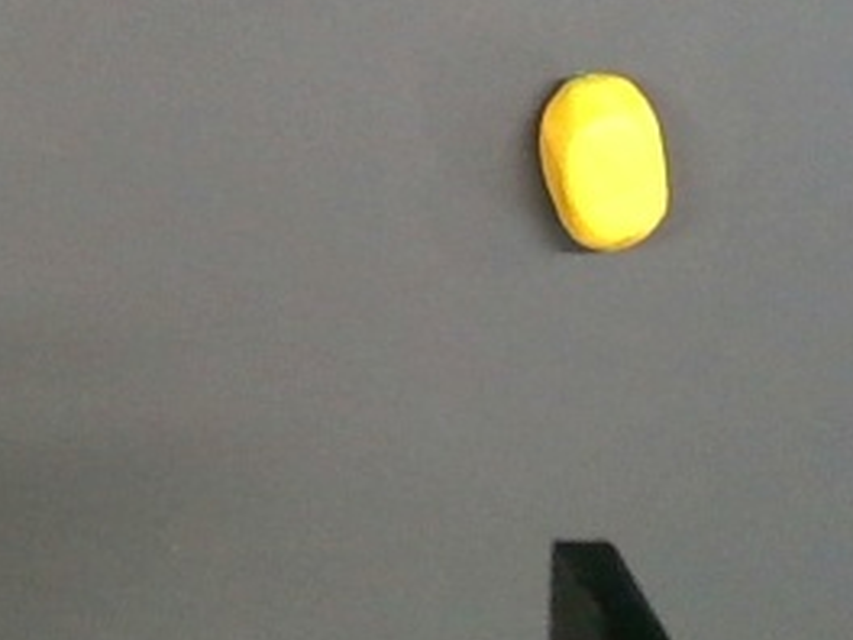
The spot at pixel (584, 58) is 0 millimeters above the table.
